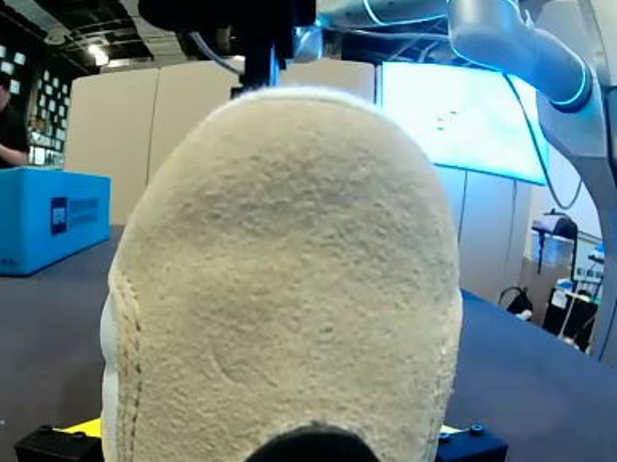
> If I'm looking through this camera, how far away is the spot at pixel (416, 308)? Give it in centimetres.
Approximately 5.4 centimetres
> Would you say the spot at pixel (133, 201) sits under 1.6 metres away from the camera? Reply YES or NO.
NO
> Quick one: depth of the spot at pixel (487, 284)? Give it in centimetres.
Approximately 244.2 centimetres
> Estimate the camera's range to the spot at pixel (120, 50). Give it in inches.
Approximately 176.9 inches
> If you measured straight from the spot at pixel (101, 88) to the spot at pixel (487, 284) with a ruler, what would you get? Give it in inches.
Approximately 136.5 inches
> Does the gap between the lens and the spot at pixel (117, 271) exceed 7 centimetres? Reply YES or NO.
NO
